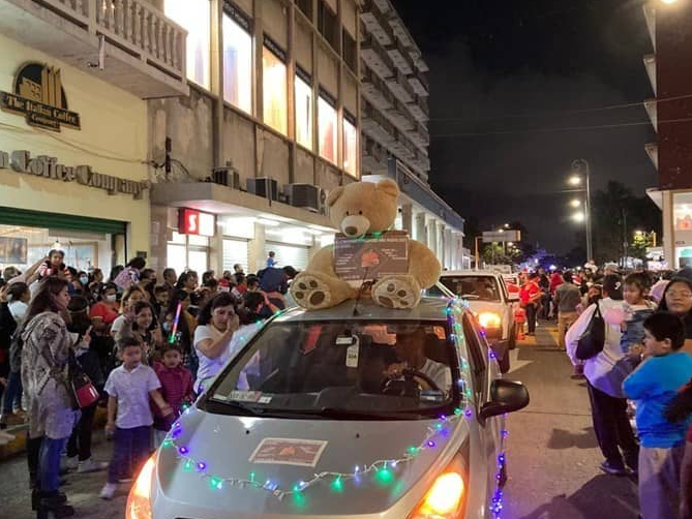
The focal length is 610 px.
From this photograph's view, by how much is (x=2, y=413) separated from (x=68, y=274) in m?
2.05

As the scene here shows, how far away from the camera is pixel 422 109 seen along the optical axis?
64435 millimetres

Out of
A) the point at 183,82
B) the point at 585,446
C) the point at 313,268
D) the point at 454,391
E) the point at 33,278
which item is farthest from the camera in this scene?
the point at 183,82

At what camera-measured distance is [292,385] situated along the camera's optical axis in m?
3.76

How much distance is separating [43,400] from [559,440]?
508cm

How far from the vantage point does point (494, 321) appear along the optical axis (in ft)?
35.9

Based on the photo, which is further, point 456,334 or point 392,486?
point 456,334

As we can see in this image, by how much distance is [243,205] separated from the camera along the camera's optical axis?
14.5 meters

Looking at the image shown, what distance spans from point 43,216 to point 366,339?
8.18 meters

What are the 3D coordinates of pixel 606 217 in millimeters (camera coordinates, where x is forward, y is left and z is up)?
(62307, -26923, 4327)

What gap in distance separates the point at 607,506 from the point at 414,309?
2400 millimetres

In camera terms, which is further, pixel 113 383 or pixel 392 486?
pixel 113 383

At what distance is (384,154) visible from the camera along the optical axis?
2060 inches

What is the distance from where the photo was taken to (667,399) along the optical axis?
3.76 m

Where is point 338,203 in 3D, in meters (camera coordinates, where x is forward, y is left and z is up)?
(5.56, 0.07, 0.52)

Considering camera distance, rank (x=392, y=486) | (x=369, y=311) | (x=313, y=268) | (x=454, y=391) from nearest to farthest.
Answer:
(x=392, y=486) < (x=454, y=391) < (x=369, y=311) < (x=313, y=268)

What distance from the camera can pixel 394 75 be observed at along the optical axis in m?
52.1

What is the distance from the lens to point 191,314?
27.9ft

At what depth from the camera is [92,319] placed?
6.41 meters

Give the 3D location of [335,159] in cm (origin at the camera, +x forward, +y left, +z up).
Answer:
(2580, 44, 424)

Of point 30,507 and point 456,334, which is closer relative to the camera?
point 456,334

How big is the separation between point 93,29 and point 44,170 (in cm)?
244

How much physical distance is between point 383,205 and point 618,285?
7.93ft
